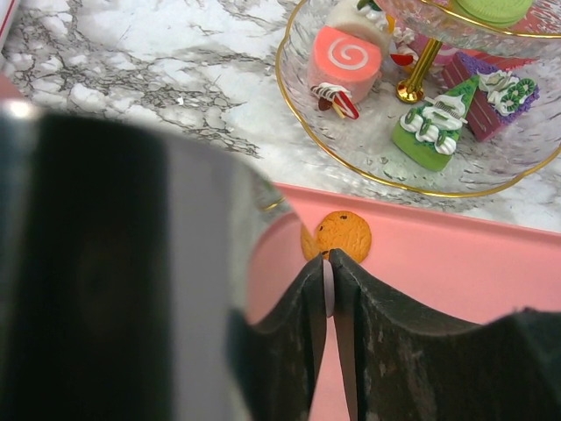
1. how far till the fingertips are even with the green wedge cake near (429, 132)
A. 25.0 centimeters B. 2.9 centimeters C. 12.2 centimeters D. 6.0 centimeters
C.
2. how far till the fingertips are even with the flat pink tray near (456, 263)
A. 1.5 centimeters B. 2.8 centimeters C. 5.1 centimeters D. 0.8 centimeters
C.
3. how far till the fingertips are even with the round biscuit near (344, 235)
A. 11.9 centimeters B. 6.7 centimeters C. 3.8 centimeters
B.
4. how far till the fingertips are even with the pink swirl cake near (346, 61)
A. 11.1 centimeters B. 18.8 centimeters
B.
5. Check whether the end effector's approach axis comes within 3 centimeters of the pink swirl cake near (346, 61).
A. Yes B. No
B.
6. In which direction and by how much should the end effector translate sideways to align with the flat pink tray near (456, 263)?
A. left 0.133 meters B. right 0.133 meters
B.
